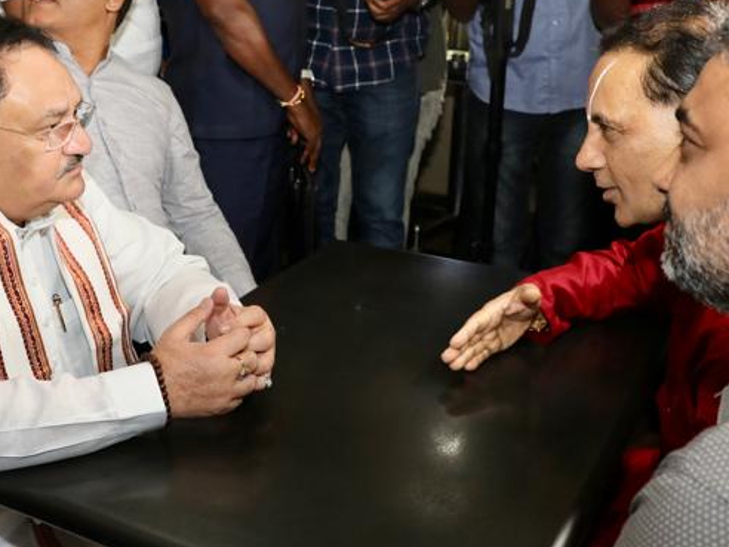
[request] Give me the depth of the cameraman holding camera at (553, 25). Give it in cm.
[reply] 316 centimetres
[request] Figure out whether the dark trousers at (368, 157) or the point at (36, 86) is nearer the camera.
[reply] the point at (36, 86)
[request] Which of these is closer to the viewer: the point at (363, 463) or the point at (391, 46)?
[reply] the point at (363, 463)
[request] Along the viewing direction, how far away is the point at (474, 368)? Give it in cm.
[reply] 191 centimetres
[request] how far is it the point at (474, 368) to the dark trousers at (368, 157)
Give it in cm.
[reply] 151 centimetres
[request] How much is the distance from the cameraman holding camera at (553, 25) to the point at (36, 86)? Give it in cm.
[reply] 162 centimetres
